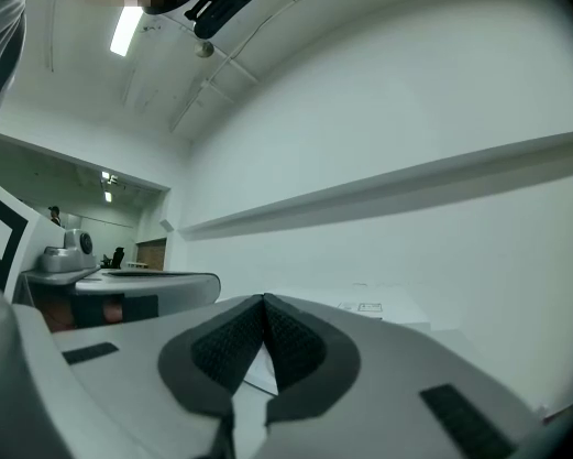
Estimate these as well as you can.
Between point (416, 206) and point (183, 140), what's closest to the camera? Answer: point (416, 206)
Need depth of point (276, 168) from the camera. Answer in metres. Roughly is fine. Just the number. Answer: 1.0
Tell me: point (223, 119) or point (399, 177), which is nearer the camera? Answer: point (399, 177)
How far away does point (233, 72) sit from the point where this was shot in metres? Roughly is fine. Just the number. Answer: 1.3
What's the z-distance of point (257, 85) from the camera in metres? Roughly is fine. Just the number. Answer: 1.4
What is the direct line distance between point (183, 140) and point (223, 119) in metres? Roughly is fine. Just the number. Answer: 1.0
